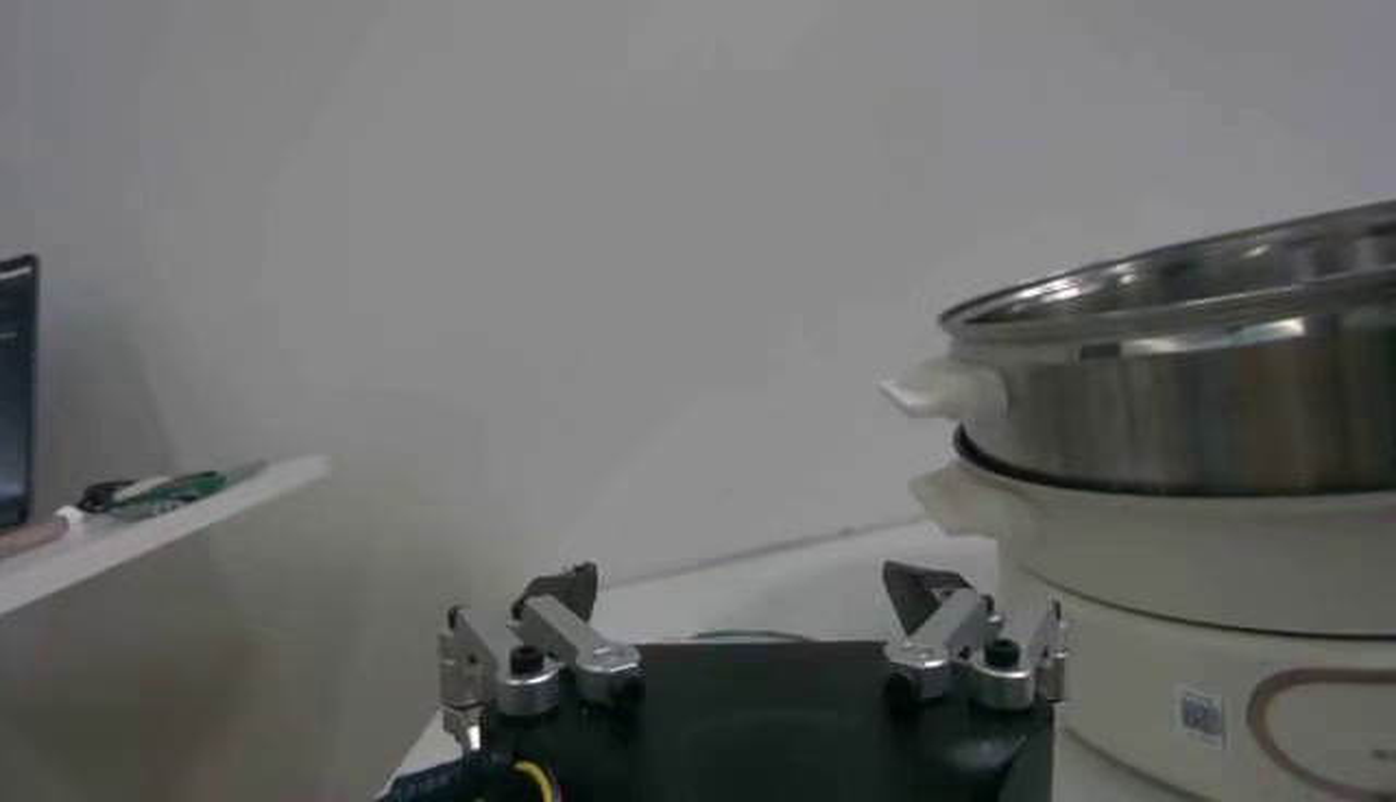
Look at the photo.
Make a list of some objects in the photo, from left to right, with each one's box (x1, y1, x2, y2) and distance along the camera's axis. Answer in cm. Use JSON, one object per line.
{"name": "black laptop screen", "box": [0, 257, 37, 530], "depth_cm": 67.5}
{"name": "stainless steel steamer pot", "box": [883, 203, 1396, 495], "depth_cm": 24.4}
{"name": "white electric cooker", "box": [883, 203, 1396, 802], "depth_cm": 26.5}

